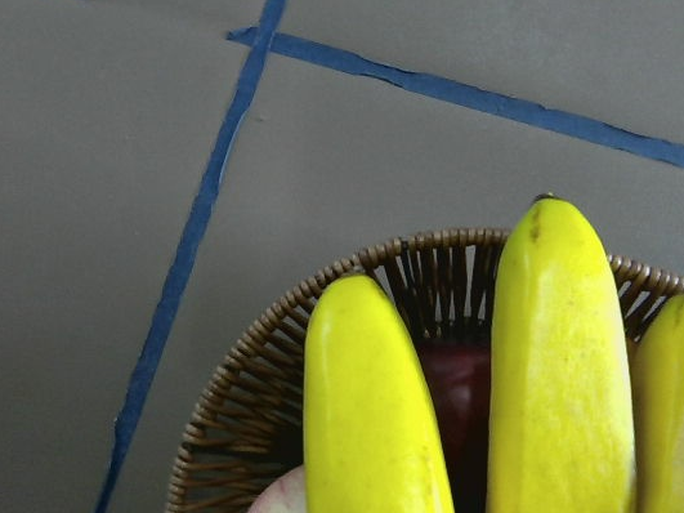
Distance of the spot at pixel x=540, y=453 from the lens?
16.1 cm

Please tell me whether the spot at pixel x=590, y=483 or the spot at pixel x=448, y=344 is farther from the camera.
the spot at pixel x=448, y=344

Camera-to-spot at pixel x=526, y=112 range?
27.4 cm

What's the camera depth reading for the spot at pixel x=86, y=324?
27.5 cm

How far is the spot at pixel x=93, y=7 from where the picture was taken?
29.3 cm

Depth to the spot at pixel x=22, y=161, please.
28.6 cm

